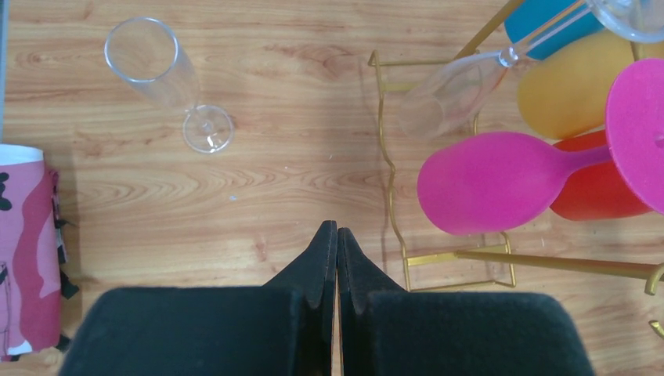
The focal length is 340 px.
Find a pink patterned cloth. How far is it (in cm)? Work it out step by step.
Location: (28, 235)
Endpoints: (30, 148), (30, 352)
Span in the image = 352 - 148 = 204 px
Actual span ~ 22.1 cm
Distance from the camera = focal length * actual span / span in the image = 340 * 22.1 / 204 = 36.8 cm
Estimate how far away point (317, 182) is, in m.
0.472
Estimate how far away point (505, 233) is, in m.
0.494
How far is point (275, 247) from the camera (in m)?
0.455
